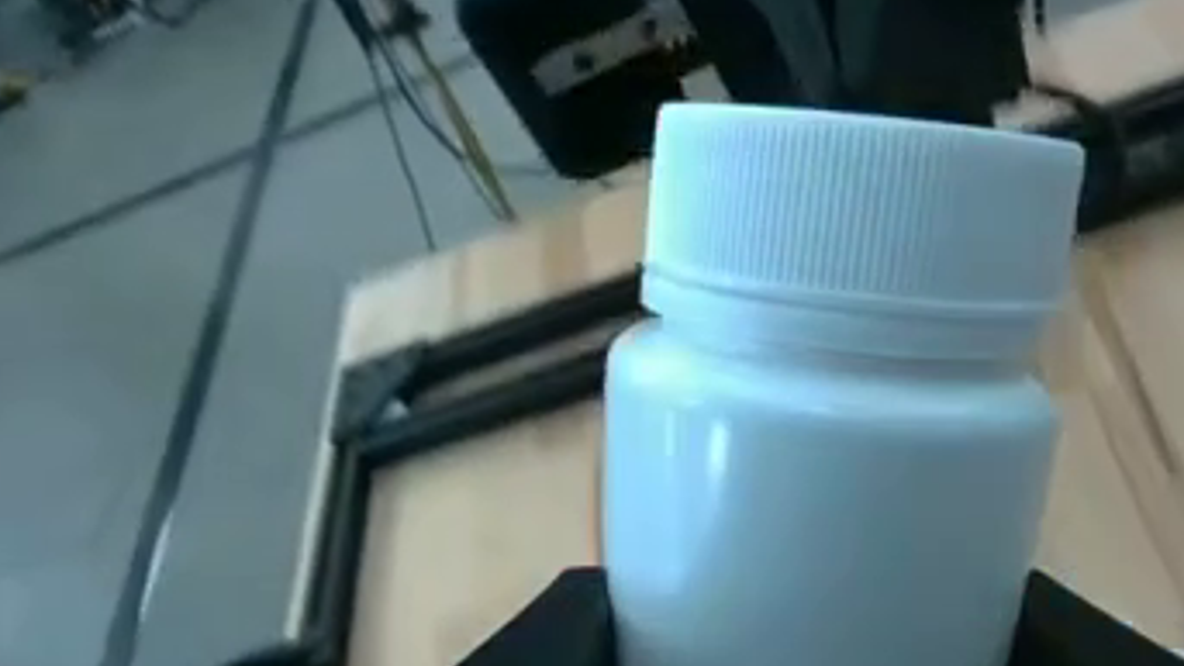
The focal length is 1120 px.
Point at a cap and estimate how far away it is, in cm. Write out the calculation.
Pixel: (861, 201)
Opposite edges: (652, 206), (1066, 258)
Size in pixels = sqrt((1066 - 652)^2 + (258 - 206)^2) = 417 px
Actual size ≈ 3.2 cm
Depth = focal length * actual size / size in pixels = 1120 * 3.2 / 417 = 8.6 cm
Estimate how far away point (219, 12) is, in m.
3.784
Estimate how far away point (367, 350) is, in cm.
72.8
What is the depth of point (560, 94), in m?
0.290
